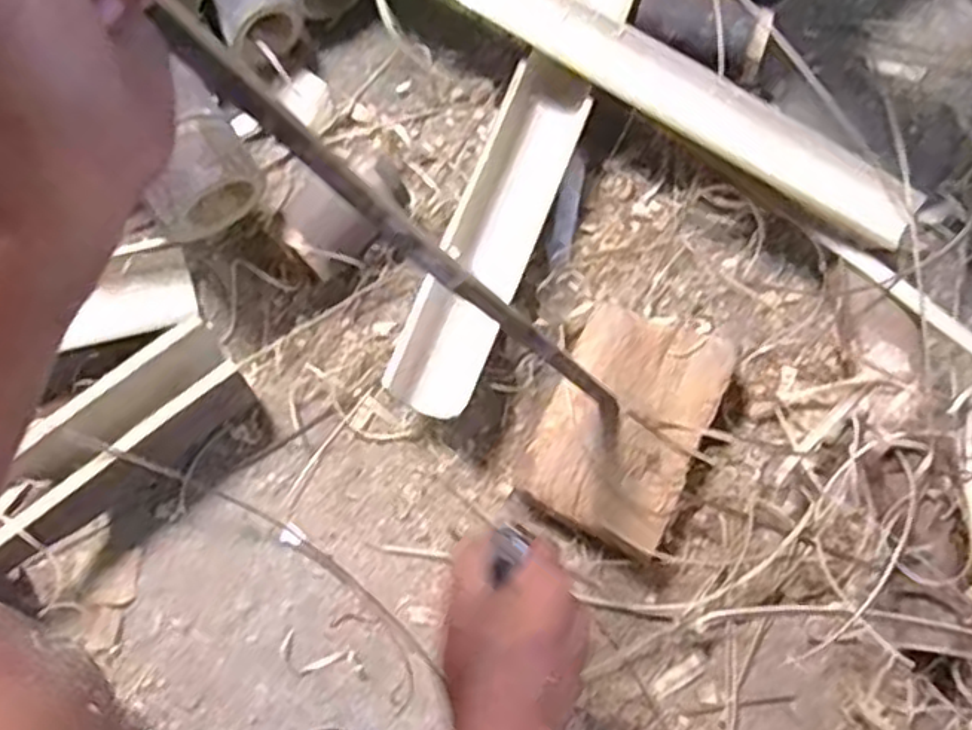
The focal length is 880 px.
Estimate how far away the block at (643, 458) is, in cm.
65.3
